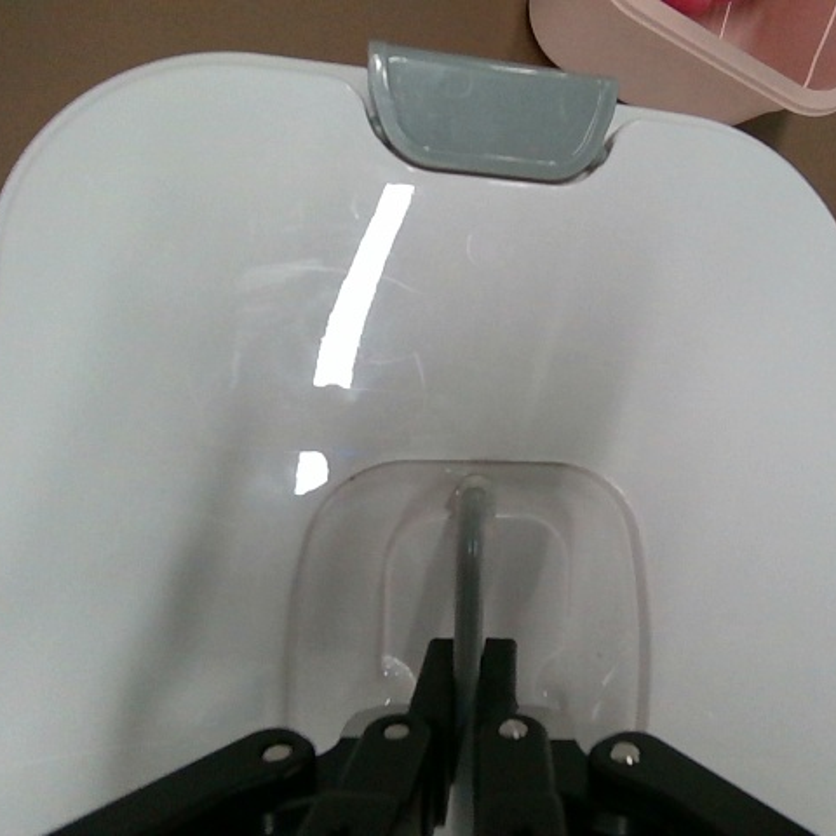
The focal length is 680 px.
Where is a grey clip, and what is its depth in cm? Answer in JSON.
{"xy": [488, 110], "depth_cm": 15.9}
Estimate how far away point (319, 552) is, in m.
0.177
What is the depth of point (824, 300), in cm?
18.2
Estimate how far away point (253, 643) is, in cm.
17.3
